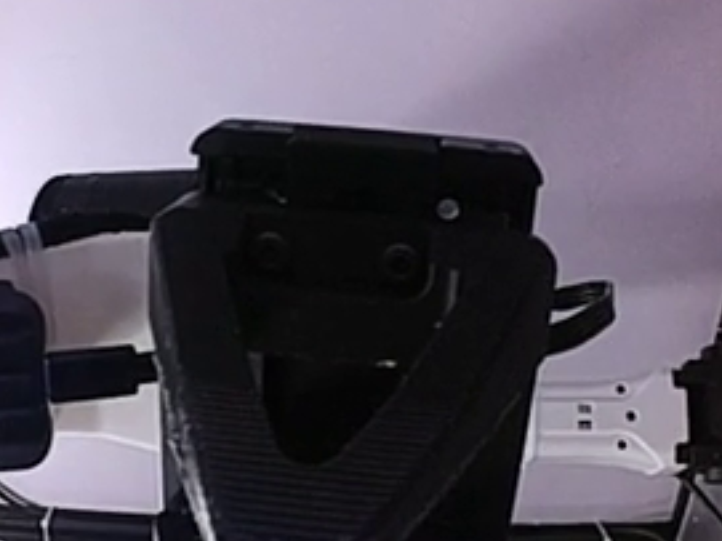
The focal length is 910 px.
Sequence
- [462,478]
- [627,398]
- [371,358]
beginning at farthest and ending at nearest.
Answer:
[627,398], [462,478], [371,358]

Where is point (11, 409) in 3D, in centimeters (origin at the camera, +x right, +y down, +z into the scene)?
(-6.9, 2.7, 17.0)

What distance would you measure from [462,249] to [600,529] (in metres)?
0.777

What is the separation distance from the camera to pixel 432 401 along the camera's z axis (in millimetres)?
115

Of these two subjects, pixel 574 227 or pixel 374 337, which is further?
pixel 574 227

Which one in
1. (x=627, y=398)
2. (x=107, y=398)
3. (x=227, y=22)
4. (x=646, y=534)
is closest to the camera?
(x=107, y=398)

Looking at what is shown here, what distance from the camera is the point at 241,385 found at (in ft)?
0.370

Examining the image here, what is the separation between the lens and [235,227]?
0.147m

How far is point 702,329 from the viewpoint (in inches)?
30.78

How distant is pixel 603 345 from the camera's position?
783mm

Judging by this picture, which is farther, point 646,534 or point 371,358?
point 646,534

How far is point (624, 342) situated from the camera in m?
0.781

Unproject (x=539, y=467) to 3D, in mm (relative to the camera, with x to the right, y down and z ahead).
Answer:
(168, 182, 829)

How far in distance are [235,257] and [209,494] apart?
56 millimetres

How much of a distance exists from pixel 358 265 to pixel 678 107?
0.625 meters

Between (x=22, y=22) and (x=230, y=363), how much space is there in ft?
2.014

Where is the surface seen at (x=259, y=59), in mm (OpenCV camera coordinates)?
(-75, -158, 672)

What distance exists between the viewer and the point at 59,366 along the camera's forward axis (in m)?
0.180

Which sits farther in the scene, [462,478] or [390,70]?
[390,70]

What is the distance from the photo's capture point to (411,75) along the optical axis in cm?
68.5

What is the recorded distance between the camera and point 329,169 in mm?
165

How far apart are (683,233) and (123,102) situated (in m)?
0.470

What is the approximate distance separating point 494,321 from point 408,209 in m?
0.040
